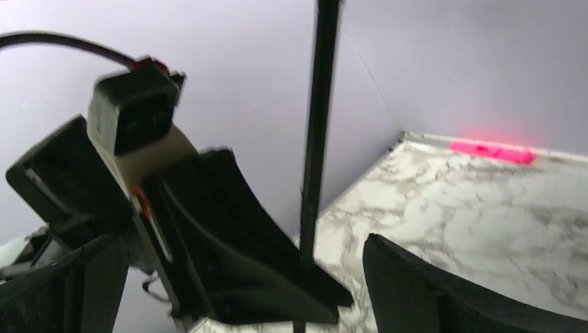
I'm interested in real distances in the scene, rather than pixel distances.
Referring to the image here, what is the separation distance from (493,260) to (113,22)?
0.686 m

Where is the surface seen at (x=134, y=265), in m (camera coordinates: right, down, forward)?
(-0.118, 0.073, 0.291)

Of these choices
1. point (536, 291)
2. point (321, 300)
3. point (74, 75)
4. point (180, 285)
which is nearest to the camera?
point (321, 300)

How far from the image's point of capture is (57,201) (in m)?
0.281

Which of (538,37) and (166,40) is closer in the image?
(538,37)

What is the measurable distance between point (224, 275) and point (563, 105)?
0.567 meters

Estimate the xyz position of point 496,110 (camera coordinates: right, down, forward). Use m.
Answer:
(0.327, -0.090, 0.702)

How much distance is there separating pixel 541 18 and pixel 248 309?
20.60 inches

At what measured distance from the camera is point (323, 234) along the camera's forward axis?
0.805 meters

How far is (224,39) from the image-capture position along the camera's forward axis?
2.511 feet

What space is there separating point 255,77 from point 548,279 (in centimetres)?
57.2

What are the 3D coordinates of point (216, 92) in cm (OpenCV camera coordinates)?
(-14.9, -14.0, 77.5)

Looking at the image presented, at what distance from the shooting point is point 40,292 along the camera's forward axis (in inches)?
3.37

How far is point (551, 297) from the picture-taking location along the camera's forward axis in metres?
0.482

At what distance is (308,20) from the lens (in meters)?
0.835

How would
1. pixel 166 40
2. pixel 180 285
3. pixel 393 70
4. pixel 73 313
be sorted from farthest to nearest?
pixel 393 70 > pixel 166 40 > pixel 180 285 > pixel 73 313

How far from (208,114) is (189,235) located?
0.573 meters

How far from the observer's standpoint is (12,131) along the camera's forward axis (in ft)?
2.077

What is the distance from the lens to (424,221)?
685mm

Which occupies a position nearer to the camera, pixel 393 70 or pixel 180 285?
pixel 180 285

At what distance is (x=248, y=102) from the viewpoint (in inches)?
31.76

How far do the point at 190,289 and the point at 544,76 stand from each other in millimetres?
568

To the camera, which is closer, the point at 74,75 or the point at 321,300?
the point at 321,300
